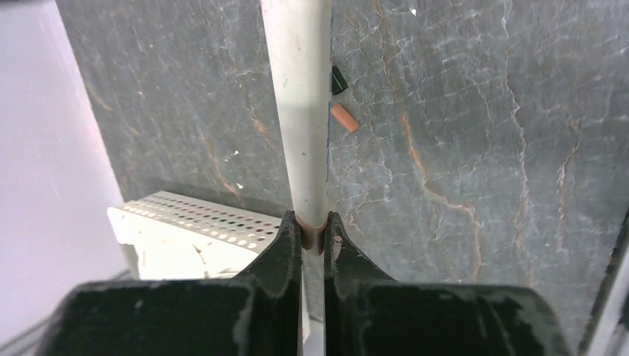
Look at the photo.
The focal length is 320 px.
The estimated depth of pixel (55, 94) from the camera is 51.4 centimetres.
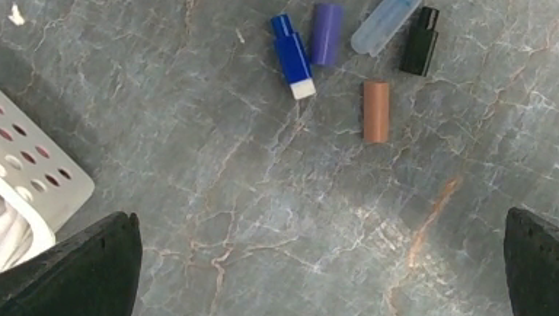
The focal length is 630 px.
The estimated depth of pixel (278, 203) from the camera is 33.4 centimetres.
